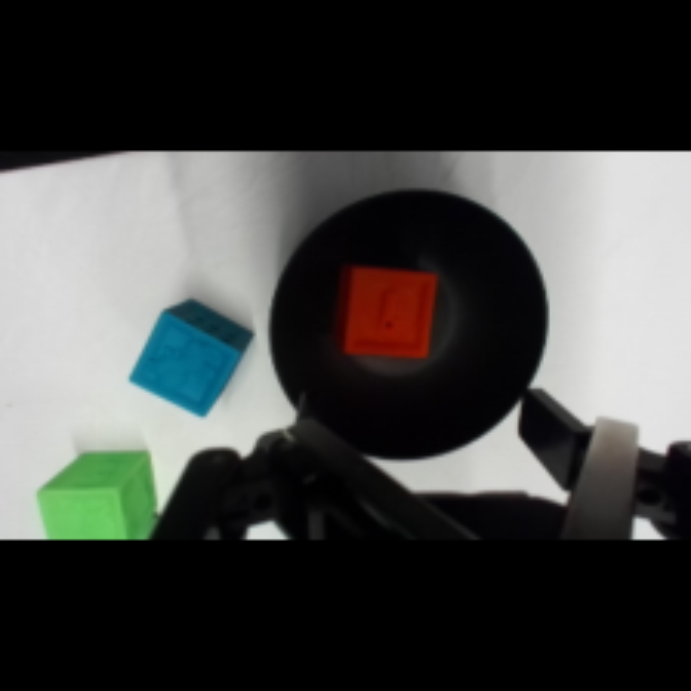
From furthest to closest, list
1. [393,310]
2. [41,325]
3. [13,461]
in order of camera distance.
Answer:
[13,461]
[41,325]
[393,310]

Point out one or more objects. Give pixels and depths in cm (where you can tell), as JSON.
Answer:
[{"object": "red cube", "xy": [387, 313], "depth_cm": 23.1}, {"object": "blue cube", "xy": [189, 359], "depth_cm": 24.5}, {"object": "black bowl", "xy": [316, 387]}]

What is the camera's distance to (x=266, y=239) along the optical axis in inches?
10.80

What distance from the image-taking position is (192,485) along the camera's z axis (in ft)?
0.296

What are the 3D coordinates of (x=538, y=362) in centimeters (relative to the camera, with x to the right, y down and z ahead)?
(12.6, 0.8, 24.5)

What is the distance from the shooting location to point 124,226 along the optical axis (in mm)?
268

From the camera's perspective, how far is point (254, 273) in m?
0.280

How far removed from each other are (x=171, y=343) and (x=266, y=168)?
139 mm

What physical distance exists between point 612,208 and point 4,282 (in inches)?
17.87

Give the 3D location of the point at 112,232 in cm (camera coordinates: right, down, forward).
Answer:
(-16.9, -8.5, 26.9)

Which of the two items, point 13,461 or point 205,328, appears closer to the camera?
point 205,328

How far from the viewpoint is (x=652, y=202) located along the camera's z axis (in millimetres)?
280

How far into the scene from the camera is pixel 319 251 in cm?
24.7

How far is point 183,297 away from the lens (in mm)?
282

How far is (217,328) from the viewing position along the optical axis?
268mm

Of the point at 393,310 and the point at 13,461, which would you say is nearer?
the point at 393,310

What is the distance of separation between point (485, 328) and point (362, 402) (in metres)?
0.109

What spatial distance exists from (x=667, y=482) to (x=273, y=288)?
246 millimetres
